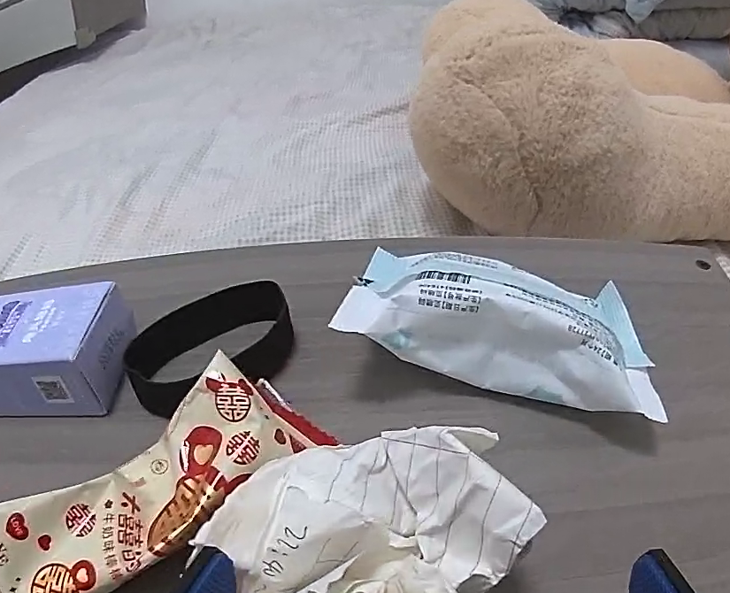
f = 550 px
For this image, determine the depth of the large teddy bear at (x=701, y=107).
0.412 m
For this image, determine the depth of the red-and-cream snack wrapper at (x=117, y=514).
0.133 m
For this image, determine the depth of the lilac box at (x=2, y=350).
0.177 m
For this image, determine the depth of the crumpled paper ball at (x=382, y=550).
0.110 m
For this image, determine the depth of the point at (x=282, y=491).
0.119 m
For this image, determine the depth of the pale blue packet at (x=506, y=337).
0.170 m
